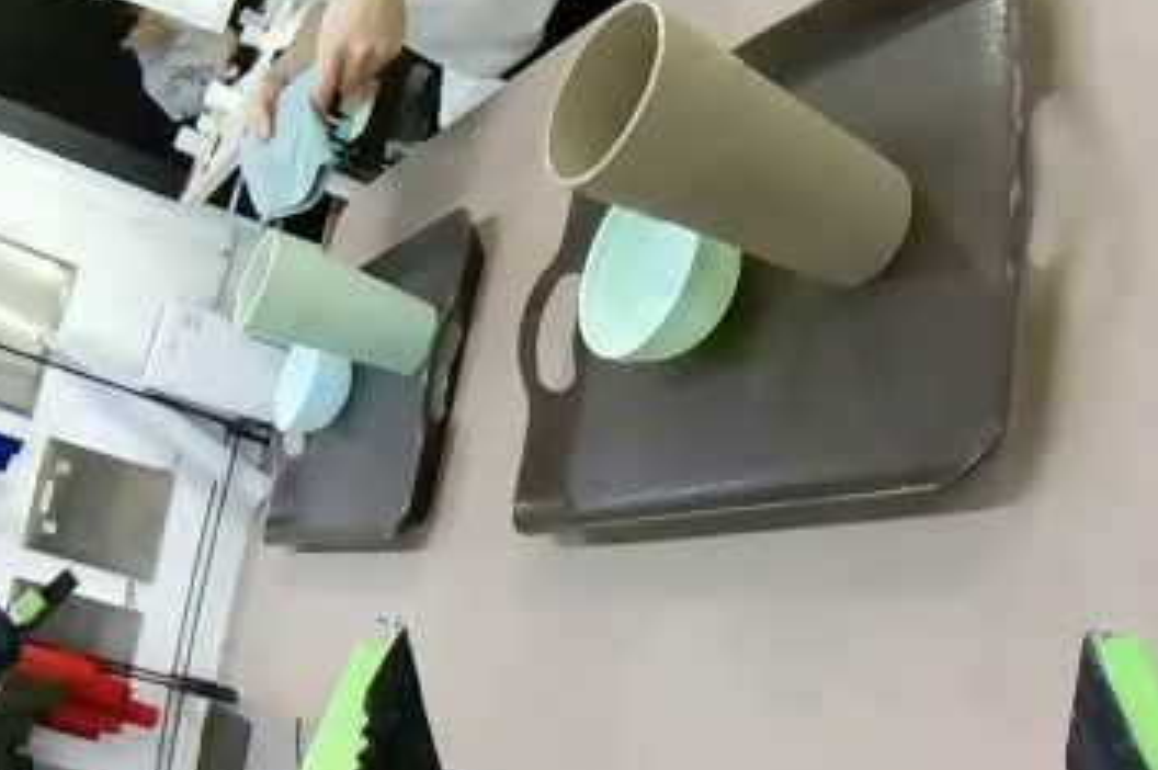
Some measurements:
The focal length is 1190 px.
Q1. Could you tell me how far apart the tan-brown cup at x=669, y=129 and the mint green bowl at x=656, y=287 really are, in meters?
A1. 0.173 meters

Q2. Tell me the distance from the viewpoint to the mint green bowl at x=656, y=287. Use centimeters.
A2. 62.8 centimeters

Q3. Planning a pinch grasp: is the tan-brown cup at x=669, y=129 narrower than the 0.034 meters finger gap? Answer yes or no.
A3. No

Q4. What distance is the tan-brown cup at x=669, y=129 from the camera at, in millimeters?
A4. 465 millimeters

